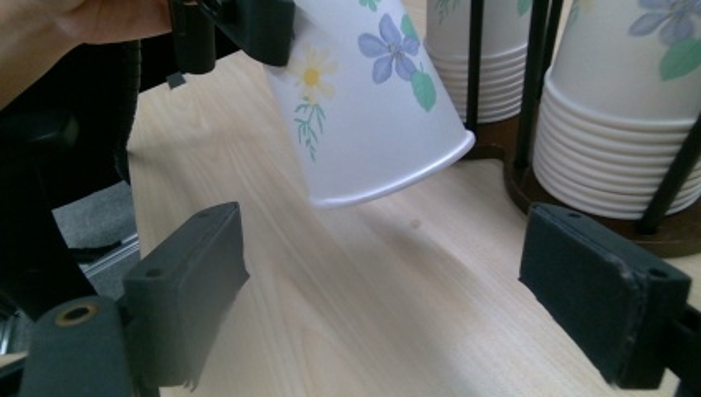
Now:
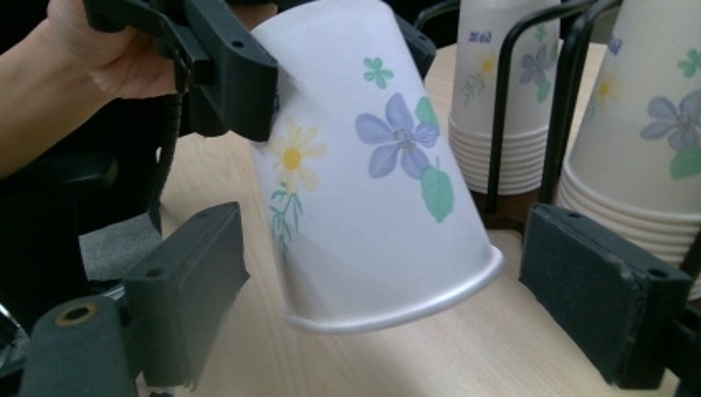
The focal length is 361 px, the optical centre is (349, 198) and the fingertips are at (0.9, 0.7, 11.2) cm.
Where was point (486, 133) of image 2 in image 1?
[463, 54]
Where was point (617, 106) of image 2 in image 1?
[603, 2]
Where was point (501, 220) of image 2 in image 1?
[482, 149]
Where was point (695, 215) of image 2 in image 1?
[684, 120]
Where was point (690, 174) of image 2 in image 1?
[681, 73]
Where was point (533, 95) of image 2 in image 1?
[512, 7]
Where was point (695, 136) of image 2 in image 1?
[690, 26]
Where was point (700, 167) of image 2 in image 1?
[693, 64]
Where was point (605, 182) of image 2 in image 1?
[589, 93]
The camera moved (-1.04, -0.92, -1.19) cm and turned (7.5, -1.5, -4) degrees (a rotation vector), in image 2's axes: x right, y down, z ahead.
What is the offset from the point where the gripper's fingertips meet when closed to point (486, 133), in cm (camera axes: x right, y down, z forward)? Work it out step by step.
Same point in image 1: (463, 54)
Lens distortion: small
With the camera's turn undone = (463, 54) rotated by (-7.5, 1.5, 4) degrees = (476, 114)
Shift in y = 114 − 133 = -19 px
Pixels from centre = 114 − 198 = -84 px
Depth = (focal length × move down − pixels from centre × move ahead) ÷ shift = (361 × (-0.92) − (-84) × (-1.19)) ÷ (-19) = (-332.12 − 99.96) ÷ (-19) = -432.08 ÷ (-19) = 22.7 cm
Right of the camera = (x − centre x) × depth ÷ focal length = (486 − 349) × 22.7 ÷ 361 = 8.6 cm
Down from the camera = (y − centre y) × depth ÷ focal length = (133 − 198) × 22.7 ÷ 361 = -4.1 cm
Offset = (right, down, depth) − fingertips = (8.6, -4.1, 22.7) − (0.9, 0.7, 11.2) = (7.7, -4.8, 11.5) cm
Between the fingers? no
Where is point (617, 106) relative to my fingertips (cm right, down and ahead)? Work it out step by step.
Same point in image 1: (603, 2)
Lens distortion: small
With the camera's turn undone = (603, 2) rotated by (-7.5, 1.5, 4) degrees = (613, 74)
Shift in y = 74 − 106 = -32 px
Pixels from centre = 74 − 198 = -124 px
Depth = (focal length × move down − pixels from centre × move ahead) ÷ shift = (361 × (-0.92) − (-124) × (-1.19)) ÷ (-32) = (-332.12 − 147.56) ÷ (-32) = -479.68 ÷ (-32) = 15.0 cm
Right of the camera ≈ 11.3 cm
Down from the camera ≈ -3.8 cm
Offset = (right, down, depth) − fingertips = (11.3, -3.8, 15.0) − (0.9, 0.7, 11.2) = (10.4, -4.5, 3.8) cm
Between the fingers? no
